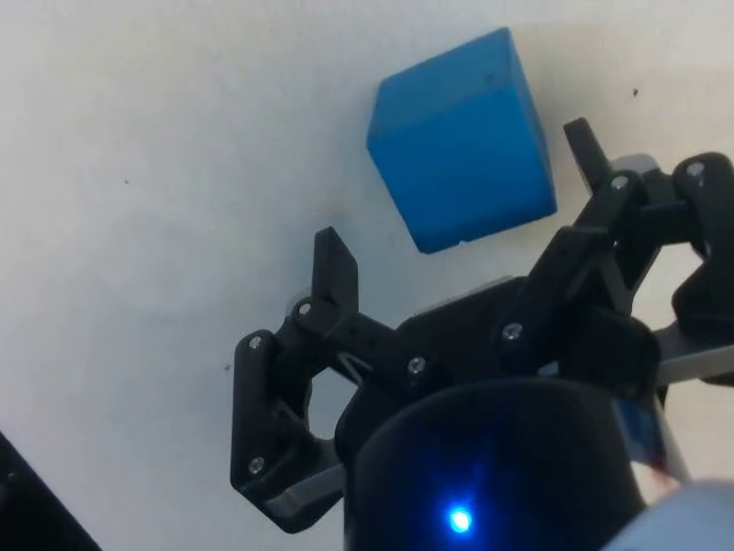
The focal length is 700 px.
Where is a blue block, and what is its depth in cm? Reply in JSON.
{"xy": [457, 148], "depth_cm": 21.9}
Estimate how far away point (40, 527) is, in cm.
49.2
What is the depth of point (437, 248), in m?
0.243
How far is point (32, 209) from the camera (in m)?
0.322
